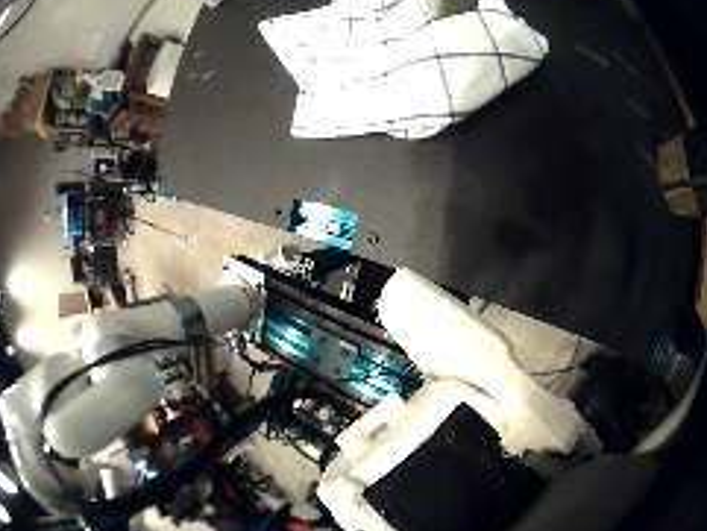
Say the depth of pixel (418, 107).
about 17.0 cm
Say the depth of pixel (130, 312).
about 22.1 cm
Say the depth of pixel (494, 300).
about 20.7 cm
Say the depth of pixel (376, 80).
about 18.2 cm
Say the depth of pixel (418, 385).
about 33.8 cm
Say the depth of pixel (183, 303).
about 30.0 cm
